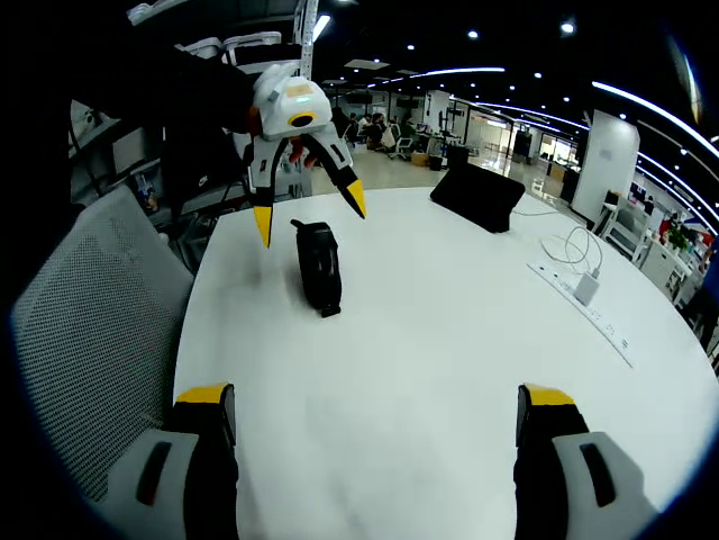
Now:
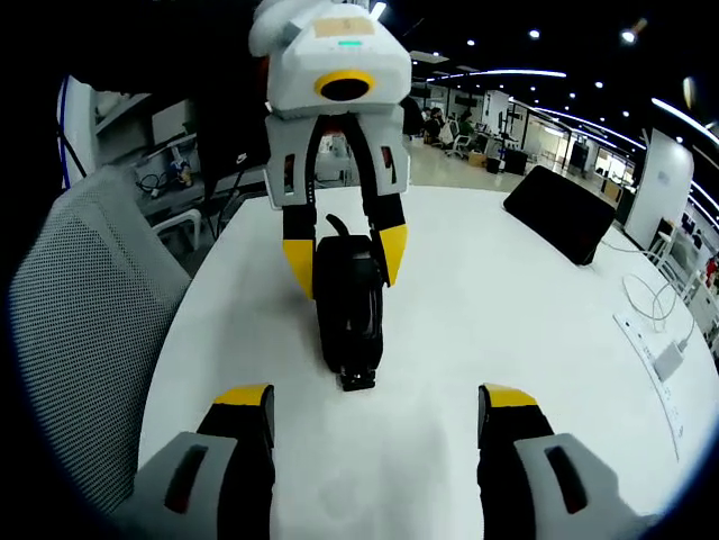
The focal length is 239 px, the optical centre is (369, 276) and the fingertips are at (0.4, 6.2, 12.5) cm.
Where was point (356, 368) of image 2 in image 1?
[327, 300]
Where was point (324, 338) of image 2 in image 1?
[304, 284]
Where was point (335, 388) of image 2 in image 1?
[314, 319]
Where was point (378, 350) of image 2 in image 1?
[339, 288]
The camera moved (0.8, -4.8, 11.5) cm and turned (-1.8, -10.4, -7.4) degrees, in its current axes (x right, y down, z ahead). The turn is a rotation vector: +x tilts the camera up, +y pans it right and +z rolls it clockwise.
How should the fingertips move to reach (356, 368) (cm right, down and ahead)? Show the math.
Same point in image 1: (327, 300)
Lens distortion: small
Corrected for the turn = (327, 300) rotated by (1.8, 10.4, 7.4) degrees = (369, 289)
Parallax in y = 289 - 368 = -79 px
Pixels from centre = 289 - 276 = 13 px
Depth = (focal length · move down - pixels from centre · move ahead) / parallax = (239 · (-4.8) - 13 · 11.5) / (-79) = (-1147.2 - 149.5) / (-79) = -1296.7 / (-79) = 16.4 cm
Right of the camera ≈ -0.9 cm
Down from the camera ≈ 6.7 cm
Offset = (right, down, depth) - fingertips = (-0.9, 6.7, 16.4) - (0.4, 6.2, 12.5) = (-1.3, 0.5, 3.9) cm
Between the fingers? no
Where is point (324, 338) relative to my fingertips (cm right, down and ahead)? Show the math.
Same point in image 1: (304, 284)
Lens distortion: small
Corrected for the turn = (304, 284) rotated by (1.8, 10.4, 7.4) degrees = (349, 271)
Parallax in y = 271 - 338 = -67 px
Pixels from centre = 271 - 276 = -5 px
Depth = (focal length · move down - pixels from centre · move ahead) / parallax = (239 · (-4.8) - (-5) · 11.5) / (-67) = (-1147.2 - (-57.5)) / (-67) = -1089.7 / (-67) = 16.3 cm
Right of the camera = (x - centre x) · depth / focal length = (324 - 369) · 16.3 / 239 = -3.1 cm
Down from the camera = (y - centre y) · depth / focal length = (338 - 276) · 16.3 / 239 = 4.2 cm
Offset = (right, down, depth) - fingertips = (-3.1, 4.2, 16.3) - (0.4, 6.2, 12.5) = (-3.5, -2.0, 3.8) cm
Between the fingers? no
